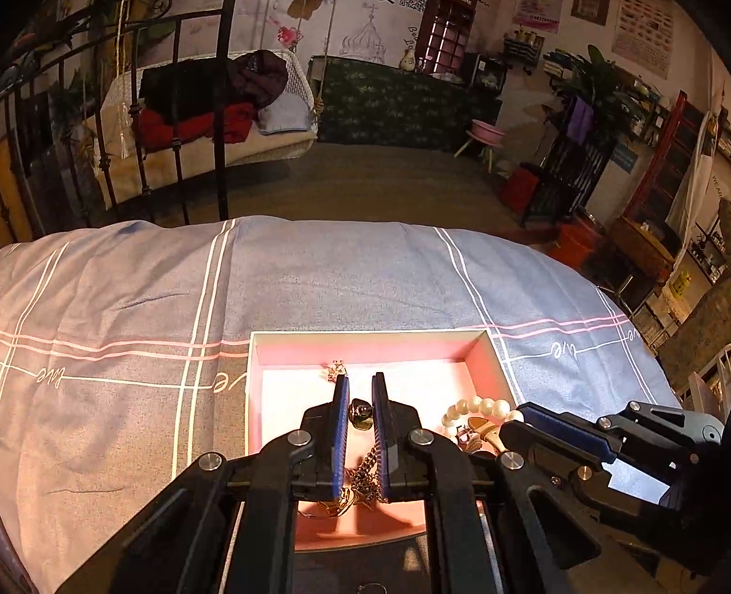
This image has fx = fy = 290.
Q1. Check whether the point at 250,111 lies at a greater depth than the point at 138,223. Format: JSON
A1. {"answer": true}

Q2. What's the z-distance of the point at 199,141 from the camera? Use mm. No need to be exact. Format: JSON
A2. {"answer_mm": 980}

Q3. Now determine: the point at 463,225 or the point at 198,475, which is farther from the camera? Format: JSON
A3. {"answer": "point at 463,225"}

